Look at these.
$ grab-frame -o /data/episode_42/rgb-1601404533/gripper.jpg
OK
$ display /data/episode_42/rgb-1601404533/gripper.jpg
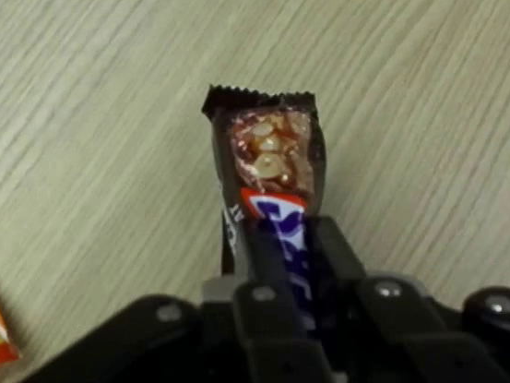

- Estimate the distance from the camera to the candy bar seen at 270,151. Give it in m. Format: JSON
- {"value_m": 0.176}
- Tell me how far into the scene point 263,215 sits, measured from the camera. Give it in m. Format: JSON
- {"value_m": 0.169}
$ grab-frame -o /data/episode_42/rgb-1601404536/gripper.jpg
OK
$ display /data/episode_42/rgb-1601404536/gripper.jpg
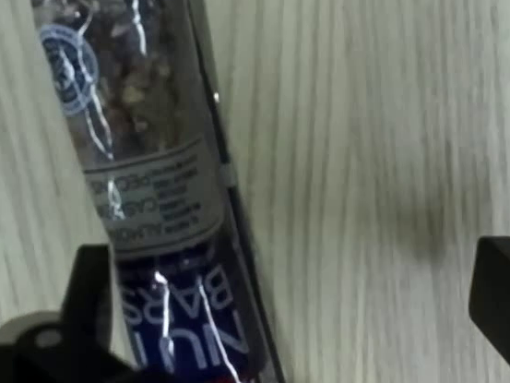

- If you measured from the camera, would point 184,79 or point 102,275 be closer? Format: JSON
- {"value": "point 102,275"}
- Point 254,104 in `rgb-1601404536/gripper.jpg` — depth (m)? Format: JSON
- {"value_m": 0.177}
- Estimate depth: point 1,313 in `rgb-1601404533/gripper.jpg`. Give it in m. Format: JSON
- {"value_m": 0.221}
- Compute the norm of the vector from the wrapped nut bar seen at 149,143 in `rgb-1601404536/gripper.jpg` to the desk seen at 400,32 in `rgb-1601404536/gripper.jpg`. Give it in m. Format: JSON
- {"value_m": 0.068}
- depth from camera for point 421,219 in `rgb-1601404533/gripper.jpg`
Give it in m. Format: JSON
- {"value_m": 0.239}
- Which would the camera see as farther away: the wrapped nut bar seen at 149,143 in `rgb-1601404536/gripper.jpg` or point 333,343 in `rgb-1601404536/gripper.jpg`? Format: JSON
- {"value": "point 333,343 in `rgb-1601404536/gripper.jpg`"}
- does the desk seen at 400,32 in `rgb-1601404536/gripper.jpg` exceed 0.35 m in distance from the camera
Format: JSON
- {"value": false}
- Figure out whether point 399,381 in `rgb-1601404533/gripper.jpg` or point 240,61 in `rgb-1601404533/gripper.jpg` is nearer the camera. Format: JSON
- {"value": "point 399,381 in `rgb-1601404533/gripper.jpg`"}
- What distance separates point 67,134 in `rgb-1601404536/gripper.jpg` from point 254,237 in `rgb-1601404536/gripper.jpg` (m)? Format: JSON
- {"value_m": 0.058}
